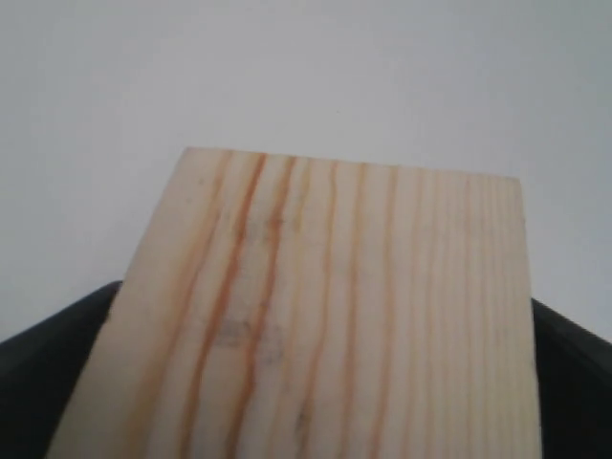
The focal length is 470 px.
What is the direct line distance between the surface at (x=245, y=75) and the surface at (x=285, y=418) in meters? Number only. 0.205
The surface at (x=222, y=196) or the surface at (x=76, y=32), which one's closer? surface at (x=222, y=196)
Tell me if the wooden cube near (x=316, y=316) is beyond 0.05 m from the camera. Yes or no? Write "null" for anything that's not in the picture. yes
